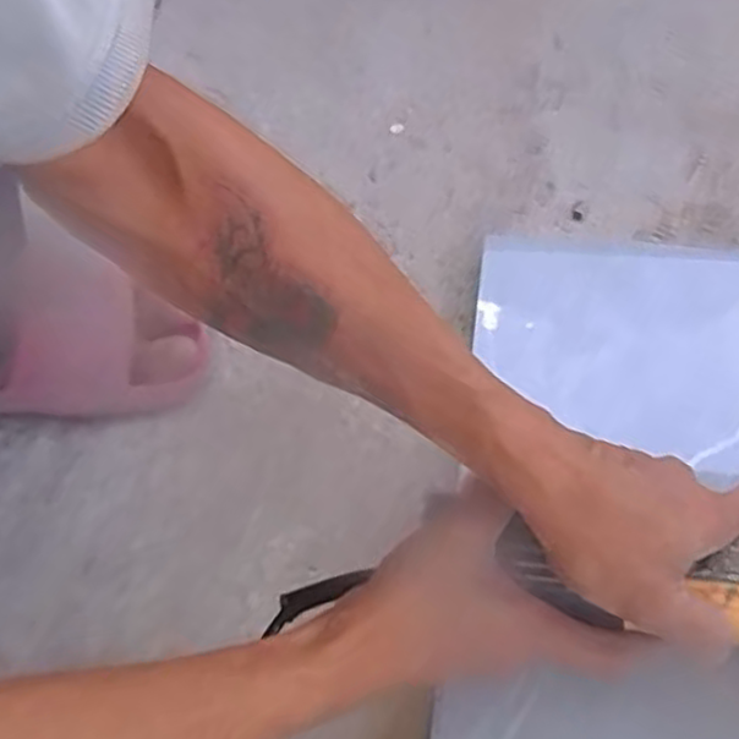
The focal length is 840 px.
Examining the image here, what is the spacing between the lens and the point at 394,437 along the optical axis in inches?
21.63

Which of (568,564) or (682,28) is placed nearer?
(568,564)

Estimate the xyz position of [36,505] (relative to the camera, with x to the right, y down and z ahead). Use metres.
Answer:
(-0.200, 0.079, 0.536)

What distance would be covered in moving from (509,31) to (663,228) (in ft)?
0.912

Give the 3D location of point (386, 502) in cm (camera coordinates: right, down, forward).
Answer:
(1.1, 7.9, 53.0)

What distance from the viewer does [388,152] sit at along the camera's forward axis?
2.280ft

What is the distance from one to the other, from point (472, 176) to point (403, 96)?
0.394 ft

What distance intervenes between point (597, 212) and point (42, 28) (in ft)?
1.567

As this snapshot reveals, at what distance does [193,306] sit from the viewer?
0.341m

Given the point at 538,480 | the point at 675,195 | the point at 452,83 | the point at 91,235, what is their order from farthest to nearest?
the point at 452,83
the point at 675,195
the point at 538,480
the point at 91,235

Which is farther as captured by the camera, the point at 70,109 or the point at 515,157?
the point at 515,157

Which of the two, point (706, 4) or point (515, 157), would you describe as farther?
point (706, 4)

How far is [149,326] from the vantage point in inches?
22.96

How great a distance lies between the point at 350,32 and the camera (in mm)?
797

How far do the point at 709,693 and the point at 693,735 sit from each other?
2.1 cm

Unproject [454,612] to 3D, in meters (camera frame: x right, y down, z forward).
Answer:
(0.038, 0.103, 0.379)

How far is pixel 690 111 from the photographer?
2.299 feet

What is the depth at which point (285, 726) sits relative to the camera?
1.106 ft

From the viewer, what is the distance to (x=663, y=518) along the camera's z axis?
0.371 meters

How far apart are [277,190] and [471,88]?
18.04 inches

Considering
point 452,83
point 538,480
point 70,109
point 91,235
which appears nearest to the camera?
point 70,109

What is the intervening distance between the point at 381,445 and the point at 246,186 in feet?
0.869

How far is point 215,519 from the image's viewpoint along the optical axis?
52.7cm
